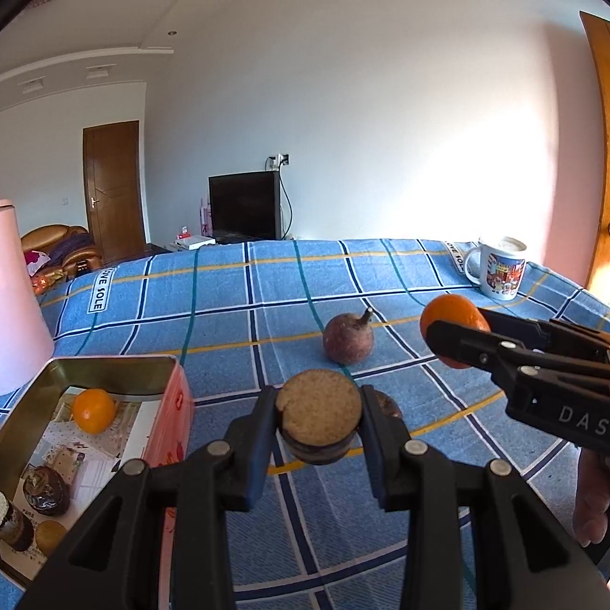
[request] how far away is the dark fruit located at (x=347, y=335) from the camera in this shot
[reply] 0.254 m.
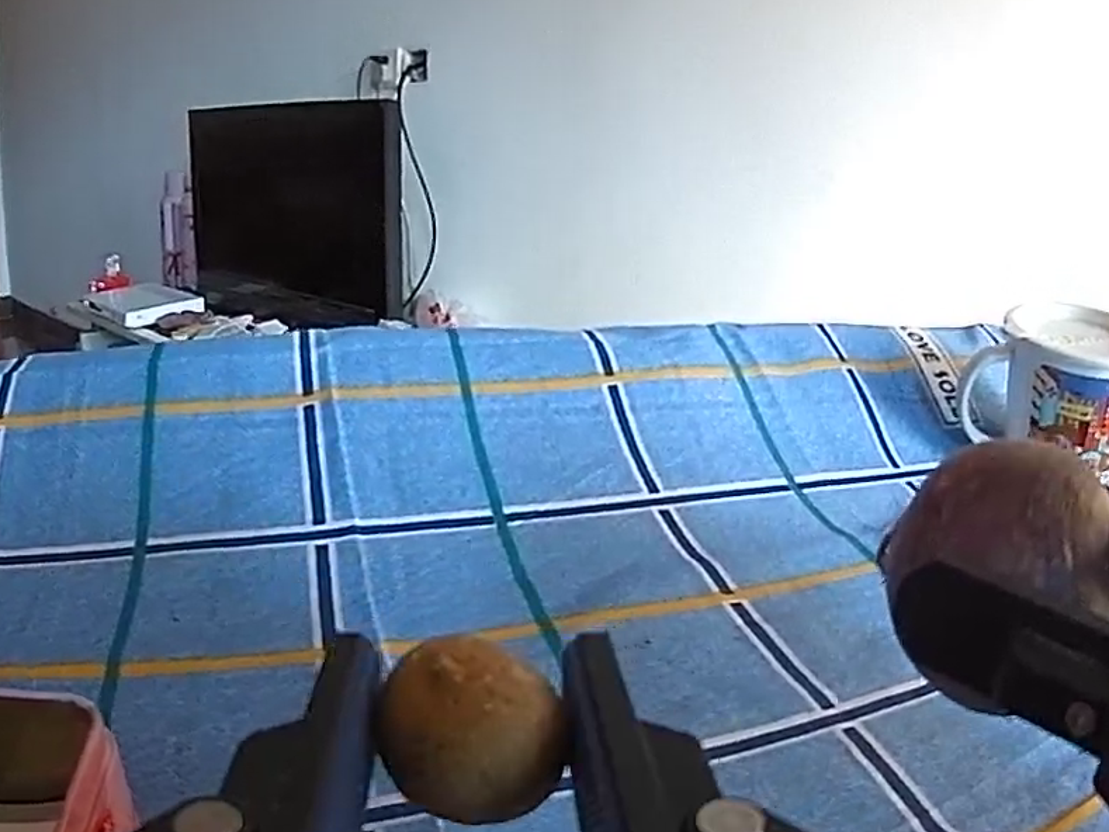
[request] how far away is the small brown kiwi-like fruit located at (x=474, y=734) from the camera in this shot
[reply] 0.105 m.
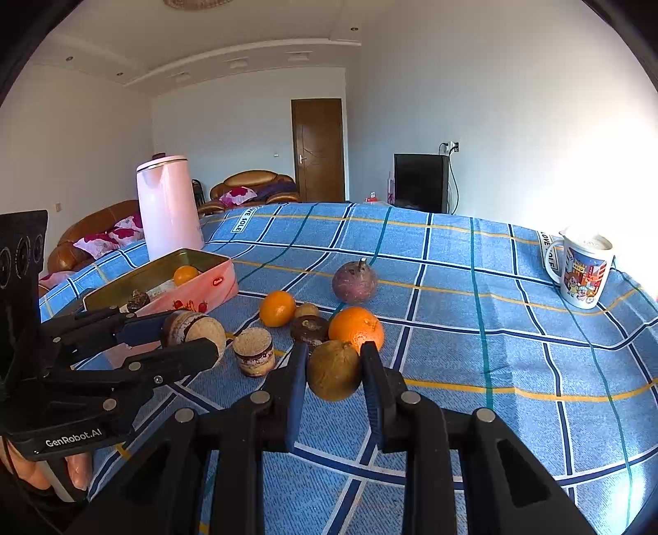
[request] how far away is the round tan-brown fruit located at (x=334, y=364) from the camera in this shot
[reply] 0.103 m.
